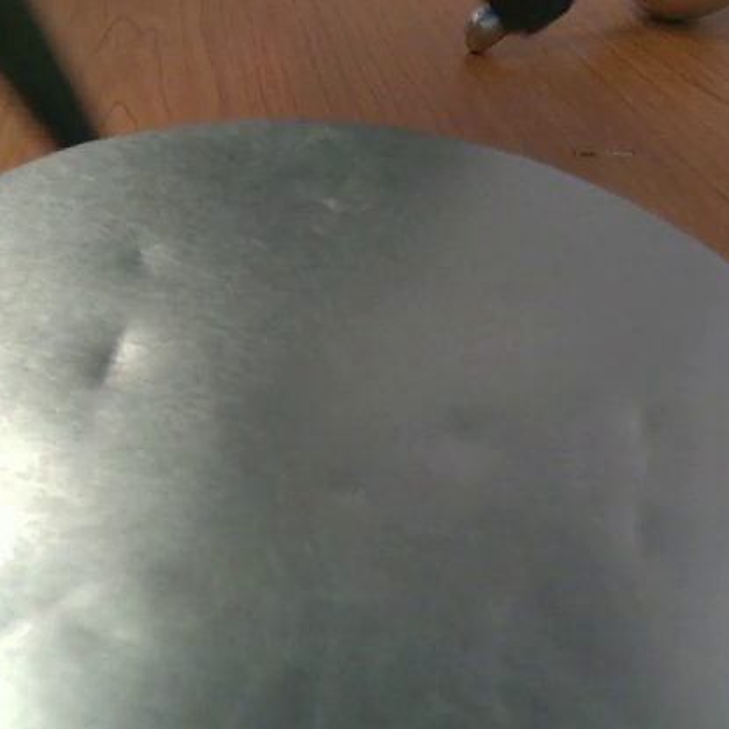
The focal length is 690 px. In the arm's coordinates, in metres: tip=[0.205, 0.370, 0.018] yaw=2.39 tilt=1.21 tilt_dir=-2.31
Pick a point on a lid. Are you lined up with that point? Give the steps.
Lid: pixel (311, 492)
Spot straight below the gripper: (303, 664)
Error right in the picture ≈ 0.003 m
Error up in the picture ≈ -0.015 m (measured parallel to the ground, though from here the point appears above the landing spot)
Picture right, in the arm's axes = (cos(yaw), sin(yaw)) = (cos(2.39), sin(2.39)) = (-0.731, 0.683)
Picture up, in the arm's axes = (-sin(yaw), cos(yaw)) = (-0.683, -0.731)
Move = error right × picture right + error up × picture up = 0.003 × (-0.731, 0.683) + (-0.015) × (-0.683, -0.731) = (0.008, 0.013) m
New position = tip + move = (0.205, 0.370) + (0.008, 0.013) = (0.213, 0.383) m
Distance to move = √(0.008² + 0.013²) = 0.015 m
Lined up (within 0.02 m)? 0.015 < 0.02, so yes
